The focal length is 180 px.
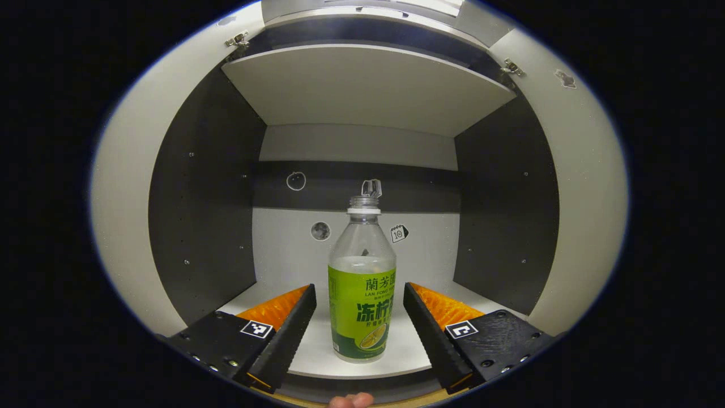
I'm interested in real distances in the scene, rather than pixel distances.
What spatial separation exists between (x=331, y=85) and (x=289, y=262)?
1.287 feet

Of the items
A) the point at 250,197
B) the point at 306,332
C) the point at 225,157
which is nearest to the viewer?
the point at 306,332

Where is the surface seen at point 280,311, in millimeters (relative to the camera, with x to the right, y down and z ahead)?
(-58, 85, 99)

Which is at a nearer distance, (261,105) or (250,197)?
(261,105)

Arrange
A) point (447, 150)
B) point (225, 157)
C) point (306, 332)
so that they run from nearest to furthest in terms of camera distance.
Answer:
1. point (306, 332)
2. point (225, 157)
3. point (447, 150)

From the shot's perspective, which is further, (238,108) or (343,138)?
(343,138)

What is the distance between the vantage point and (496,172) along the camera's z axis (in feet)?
0.86

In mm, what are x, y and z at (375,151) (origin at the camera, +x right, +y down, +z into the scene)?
(31, -133, 372)

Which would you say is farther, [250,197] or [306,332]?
[250,197]

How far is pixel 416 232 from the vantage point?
37.8 cm

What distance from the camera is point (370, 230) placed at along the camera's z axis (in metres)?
0.15

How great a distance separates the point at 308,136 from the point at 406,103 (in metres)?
0.22

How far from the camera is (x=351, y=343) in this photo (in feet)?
0.41

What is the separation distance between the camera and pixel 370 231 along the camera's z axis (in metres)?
0.15

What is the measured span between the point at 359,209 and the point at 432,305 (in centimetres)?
10.5

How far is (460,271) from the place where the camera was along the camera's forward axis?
0.36 meters

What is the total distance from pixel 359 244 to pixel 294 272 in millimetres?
281

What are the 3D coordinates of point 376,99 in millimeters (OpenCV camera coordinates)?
(29, -223, 278)

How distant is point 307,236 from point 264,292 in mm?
179

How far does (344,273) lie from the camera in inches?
5.08

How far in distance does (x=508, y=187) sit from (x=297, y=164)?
0.41 m

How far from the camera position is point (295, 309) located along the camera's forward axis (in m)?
0.10

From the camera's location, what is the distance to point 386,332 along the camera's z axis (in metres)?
0.14
